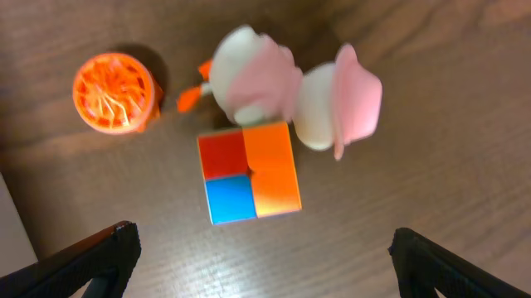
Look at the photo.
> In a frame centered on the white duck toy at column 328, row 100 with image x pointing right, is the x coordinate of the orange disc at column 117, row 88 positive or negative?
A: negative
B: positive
A
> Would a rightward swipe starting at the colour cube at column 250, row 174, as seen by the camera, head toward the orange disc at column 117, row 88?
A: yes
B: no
B
